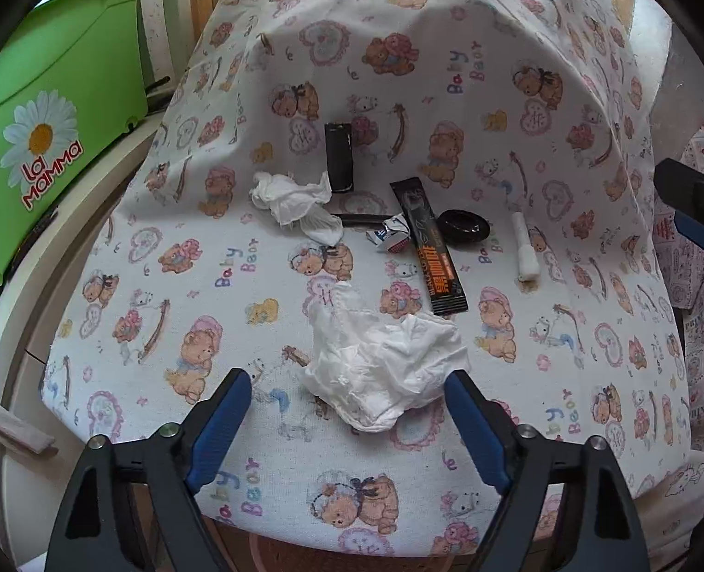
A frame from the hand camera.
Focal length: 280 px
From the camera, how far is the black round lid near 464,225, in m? 0.177 metres
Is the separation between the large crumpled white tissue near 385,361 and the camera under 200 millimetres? yes
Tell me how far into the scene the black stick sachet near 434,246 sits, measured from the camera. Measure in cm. 16.2 centimetres
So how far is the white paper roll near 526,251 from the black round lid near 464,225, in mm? 49 millimetres
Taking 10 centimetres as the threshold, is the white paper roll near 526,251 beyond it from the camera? yes
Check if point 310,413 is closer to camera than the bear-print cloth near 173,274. yes
